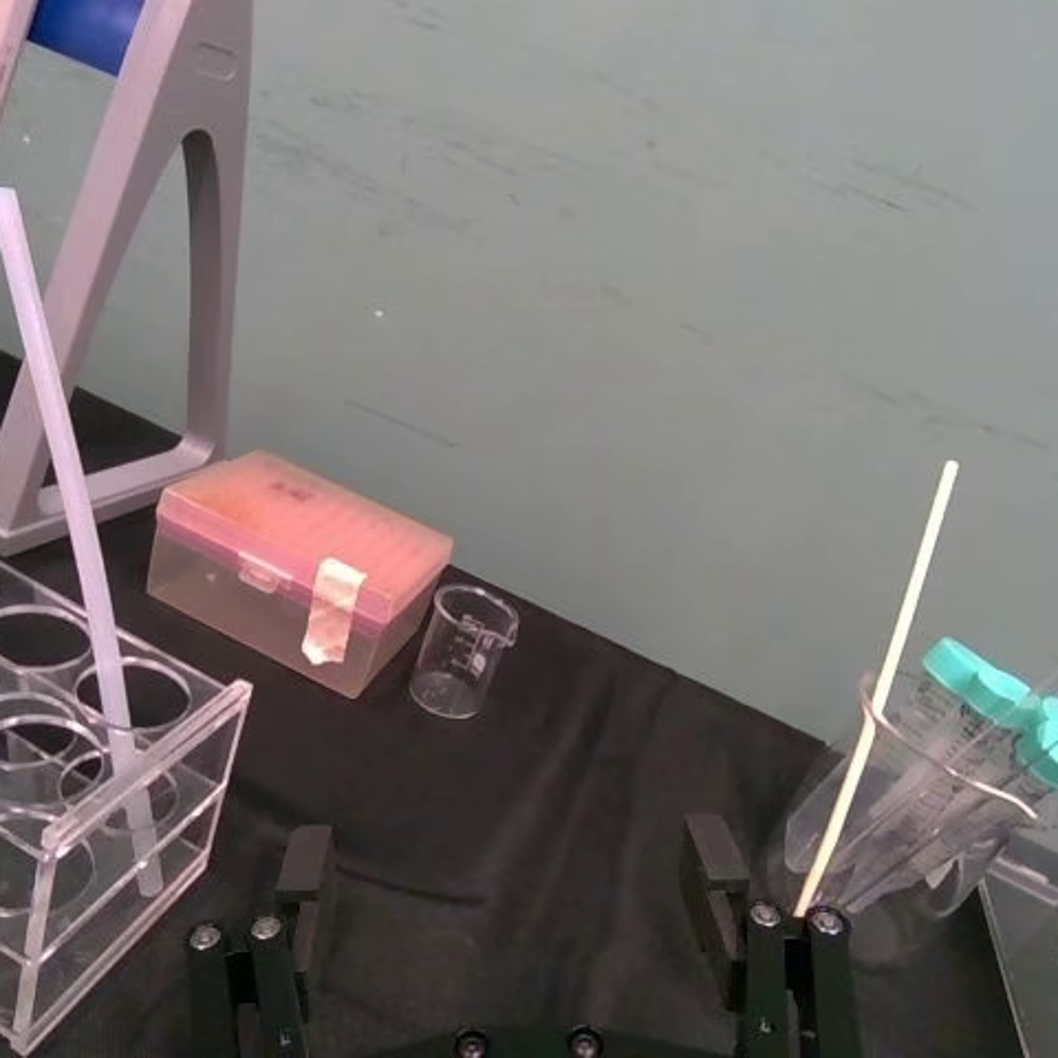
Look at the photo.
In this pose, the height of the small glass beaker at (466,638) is 4 cm.
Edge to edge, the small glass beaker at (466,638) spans 3 cm.
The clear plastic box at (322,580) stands 5 cm high.
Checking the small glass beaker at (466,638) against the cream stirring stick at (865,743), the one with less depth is the cream stirring stick.
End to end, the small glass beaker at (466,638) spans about 6 cm.
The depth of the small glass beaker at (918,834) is 32 cm.
